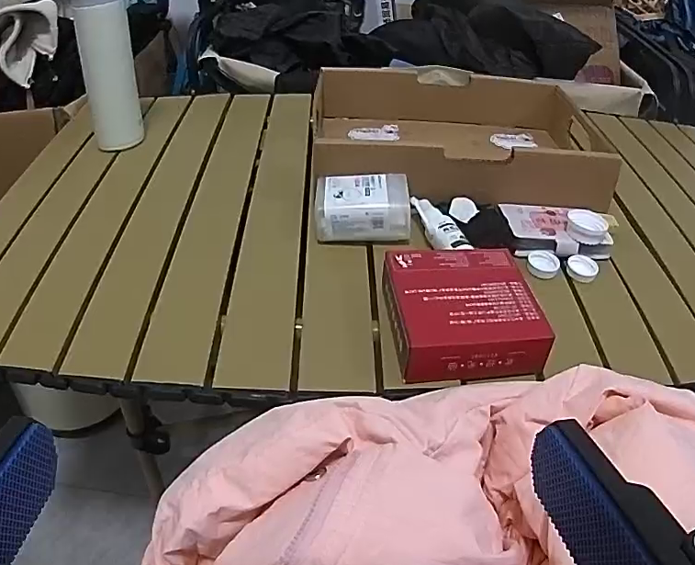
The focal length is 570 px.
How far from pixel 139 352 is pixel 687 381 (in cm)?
42.1

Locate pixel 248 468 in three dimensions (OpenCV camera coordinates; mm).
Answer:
(-53, 103, 297)

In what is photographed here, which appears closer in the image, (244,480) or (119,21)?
(244,480)

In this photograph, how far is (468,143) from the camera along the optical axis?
66.2cm

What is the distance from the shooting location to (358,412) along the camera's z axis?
307 mm

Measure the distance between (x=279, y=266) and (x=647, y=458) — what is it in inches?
12.65

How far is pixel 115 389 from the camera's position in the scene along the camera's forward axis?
14.53 inches

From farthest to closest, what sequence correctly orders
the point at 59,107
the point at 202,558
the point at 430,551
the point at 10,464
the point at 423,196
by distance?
the point at 59,107 > the point at 423,196 > the point at 202,558 > the point at 430,551 > the point at 10,464

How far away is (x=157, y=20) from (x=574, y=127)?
772mm

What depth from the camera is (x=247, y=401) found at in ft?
1.216

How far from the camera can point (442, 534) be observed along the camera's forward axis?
255mm

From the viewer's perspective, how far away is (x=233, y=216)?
52.9cm

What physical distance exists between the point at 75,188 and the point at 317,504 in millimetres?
463

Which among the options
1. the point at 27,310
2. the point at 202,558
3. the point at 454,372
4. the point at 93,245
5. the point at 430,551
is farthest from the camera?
the point at 93,245

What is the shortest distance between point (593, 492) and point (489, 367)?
296 mm

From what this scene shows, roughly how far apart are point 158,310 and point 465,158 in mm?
309

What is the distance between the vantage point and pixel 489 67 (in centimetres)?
78.1

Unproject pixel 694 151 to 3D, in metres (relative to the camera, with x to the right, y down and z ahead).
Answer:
(0.520, -0.186, 0.711)

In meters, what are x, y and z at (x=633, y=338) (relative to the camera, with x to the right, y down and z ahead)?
(0.235, 0.047, 0.420)

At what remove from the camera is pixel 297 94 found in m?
0.843

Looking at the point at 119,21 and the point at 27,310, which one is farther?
the point at 119,21

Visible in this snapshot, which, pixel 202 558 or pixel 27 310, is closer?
pixel 202 558

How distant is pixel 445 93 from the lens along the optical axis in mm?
682
